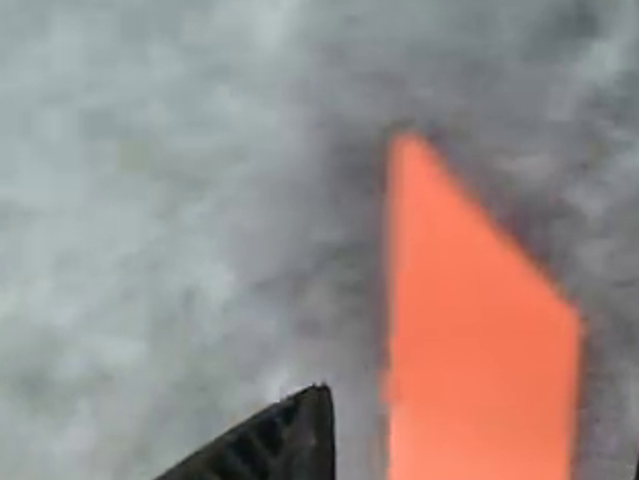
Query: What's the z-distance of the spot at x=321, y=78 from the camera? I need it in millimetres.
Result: 126
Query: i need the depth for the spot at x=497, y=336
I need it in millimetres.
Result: 121
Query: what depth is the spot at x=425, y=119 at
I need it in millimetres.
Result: 125
